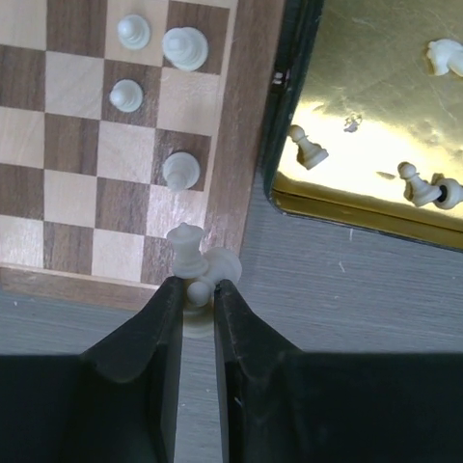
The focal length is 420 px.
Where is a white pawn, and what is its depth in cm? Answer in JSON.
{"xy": [185, 47], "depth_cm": 19.7}
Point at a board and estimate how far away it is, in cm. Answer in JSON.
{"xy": [89, 209], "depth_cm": 23.8}
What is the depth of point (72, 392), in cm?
3.7
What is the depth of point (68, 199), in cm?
23.7
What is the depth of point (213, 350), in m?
0.299
